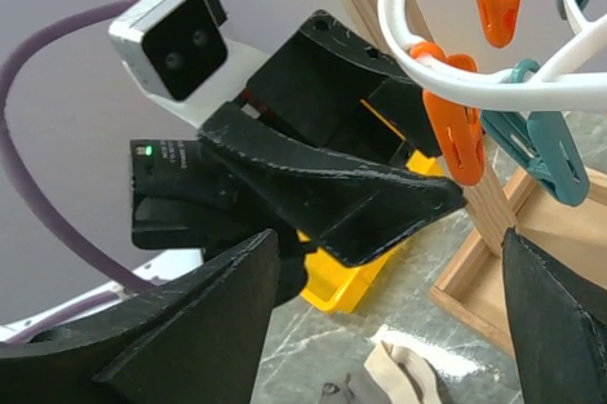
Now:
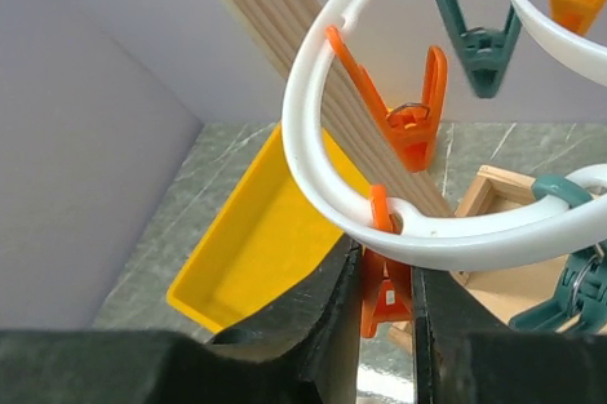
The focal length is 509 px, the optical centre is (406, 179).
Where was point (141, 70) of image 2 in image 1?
hidden
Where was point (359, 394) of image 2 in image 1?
[396, 342]
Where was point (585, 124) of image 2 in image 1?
out of view
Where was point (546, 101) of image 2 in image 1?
hidden
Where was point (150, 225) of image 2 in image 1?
hidden
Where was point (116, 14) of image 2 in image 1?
out of view
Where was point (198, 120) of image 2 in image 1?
hidden
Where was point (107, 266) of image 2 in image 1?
hidden
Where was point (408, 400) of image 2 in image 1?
[440, 354]
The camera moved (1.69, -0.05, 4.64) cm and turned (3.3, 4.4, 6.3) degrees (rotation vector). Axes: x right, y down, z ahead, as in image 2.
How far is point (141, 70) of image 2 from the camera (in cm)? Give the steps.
Match in image 1: hidden, so can't triangulate
Estimated depth ≈ 90.4 cm
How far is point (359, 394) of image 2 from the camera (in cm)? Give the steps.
Match in image 1: (396, 342)
Lens distortion: small
Without the rotation = (396, 342) rotated by (-3.3, -4.4, -6.3) degrees = (376, 378)
Parallax in x = 376 − 359 = 17 px
Pixels from centre = 376 − 406 = -30 px
Depth = (focal length × move right − pixels from centre × move ahead) / parallax = (509 × 1.69 − (-30) × 4.64) / 17 = (860.21 − (-139.2)) / 17 = 999.41 / 17 = 58.8 cm
